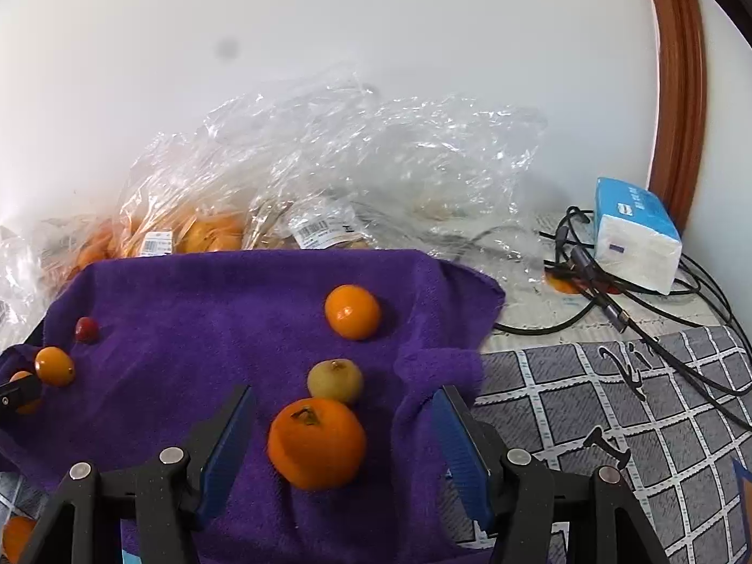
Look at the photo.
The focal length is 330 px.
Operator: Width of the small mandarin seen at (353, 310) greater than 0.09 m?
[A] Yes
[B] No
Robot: [B]
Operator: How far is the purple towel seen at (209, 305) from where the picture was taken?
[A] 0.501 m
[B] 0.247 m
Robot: [B]
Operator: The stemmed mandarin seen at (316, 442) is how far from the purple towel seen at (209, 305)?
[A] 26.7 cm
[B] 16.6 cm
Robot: [B]
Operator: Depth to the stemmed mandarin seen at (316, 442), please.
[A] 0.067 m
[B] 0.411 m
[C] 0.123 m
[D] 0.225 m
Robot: [C]
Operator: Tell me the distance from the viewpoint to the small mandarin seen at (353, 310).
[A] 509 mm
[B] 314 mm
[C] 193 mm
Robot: [C]
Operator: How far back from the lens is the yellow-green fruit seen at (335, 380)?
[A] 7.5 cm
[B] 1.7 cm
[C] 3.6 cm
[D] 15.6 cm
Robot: [D]
